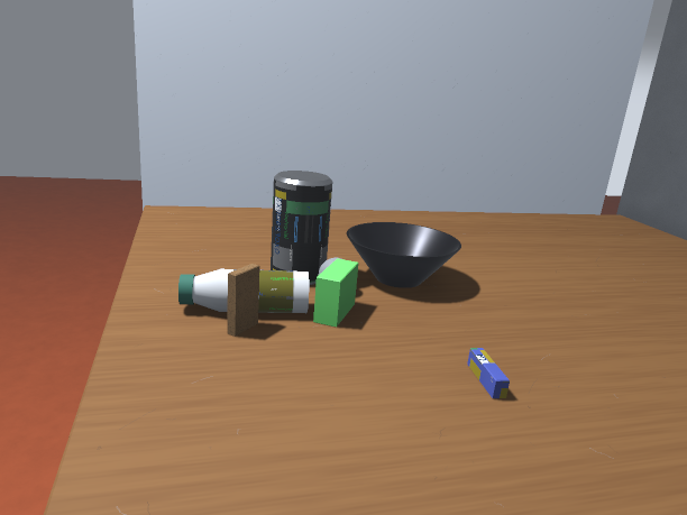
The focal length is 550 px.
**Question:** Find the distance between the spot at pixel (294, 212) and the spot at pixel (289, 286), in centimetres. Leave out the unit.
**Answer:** 9.9

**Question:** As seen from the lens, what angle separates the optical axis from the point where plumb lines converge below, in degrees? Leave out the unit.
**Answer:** 71

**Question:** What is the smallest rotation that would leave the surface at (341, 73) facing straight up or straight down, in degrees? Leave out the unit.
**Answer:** 90

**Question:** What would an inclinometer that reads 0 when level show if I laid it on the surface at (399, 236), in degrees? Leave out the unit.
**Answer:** 52

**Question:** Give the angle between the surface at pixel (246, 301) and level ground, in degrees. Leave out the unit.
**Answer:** 90

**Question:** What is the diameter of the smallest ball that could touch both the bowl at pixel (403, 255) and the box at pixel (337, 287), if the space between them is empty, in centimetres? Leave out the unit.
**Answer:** 3.5

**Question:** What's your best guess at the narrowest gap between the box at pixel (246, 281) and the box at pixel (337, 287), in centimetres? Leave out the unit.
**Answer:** 5.4

